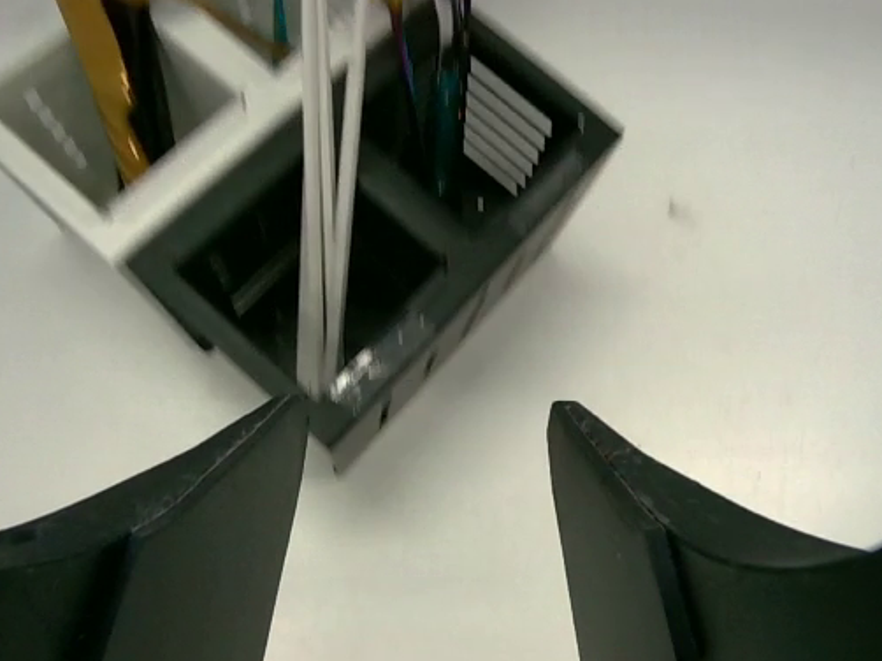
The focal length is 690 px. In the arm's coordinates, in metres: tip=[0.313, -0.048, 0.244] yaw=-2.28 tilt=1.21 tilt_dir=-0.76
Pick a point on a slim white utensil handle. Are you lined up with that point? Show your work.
Slim white utensil handle: pixel (355, 78)
Going straight down, the gripper lands at: (382, 502)
Gap right in the image ≈ -0.022 m
Gap up in the image ≈ 0.146 m
Image right, in the arm's axes = (cos(yaw), sin(yaw)) = (cos(-2.28), sin(-2.28)) = (-0.651, -0.759)
Image up, in the arm's axes = (-sin(yaw), cos(yaw)) = (0.759, -0.651)
Move = gap right × image right + gap up × image up = -0.022 × (-0.651, -0.759) + 0.146 × (0.759, -0.651) = (0.125, -0.078) m
Target = tip + move = (0.313, -0.048) + (0.125, -0.078) = (0.438, -0.126) m
Distance to move = √(0.125² + (-0.078)²) = 0.147 m
Lined up (within 0.02 m)? 0.147 ≥ 0.02, so no
